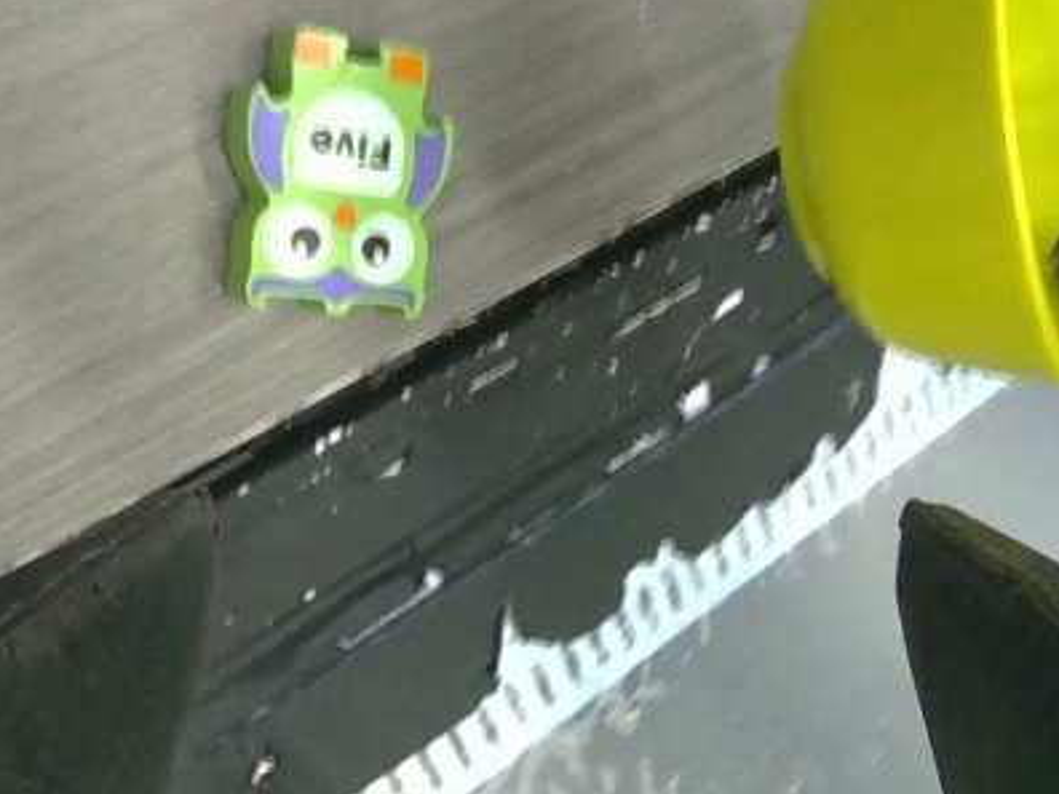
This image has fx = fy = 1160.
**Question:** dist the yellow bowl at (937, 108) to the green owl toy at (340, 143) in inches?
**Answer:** 5.9 in.

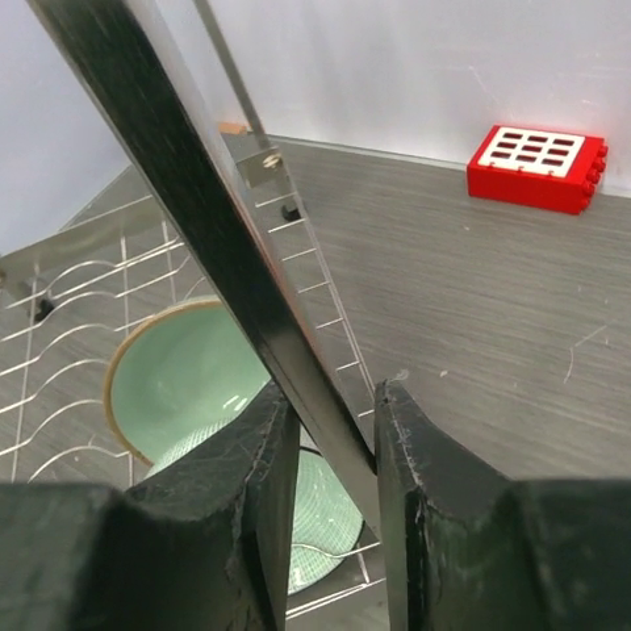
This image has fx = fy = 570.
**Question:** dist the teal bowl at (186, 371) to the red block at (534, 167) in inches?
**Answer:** 12.6 in.

